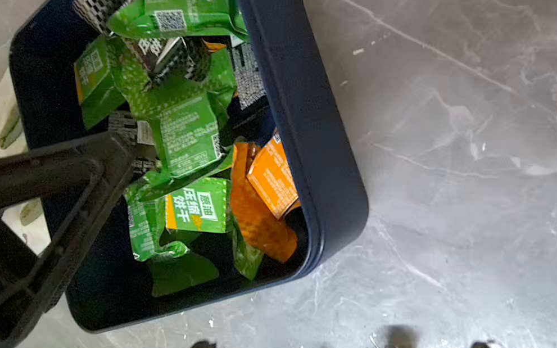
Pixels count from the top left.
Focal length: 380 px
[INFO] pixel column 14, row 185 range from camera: 17.0 cm.
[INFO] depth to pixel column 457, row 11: 17.0 cm.
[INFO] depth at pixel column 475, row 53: 16.8 cm.
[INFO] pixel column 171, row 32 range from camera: 20.7 cm.
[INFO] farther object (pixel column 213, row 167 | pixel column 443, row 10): Pixel column 213, row 167.
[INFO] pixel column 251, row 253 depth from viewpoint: 22.1 cm.
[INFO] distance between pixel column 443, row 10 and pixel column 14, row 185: 20.4 cm.
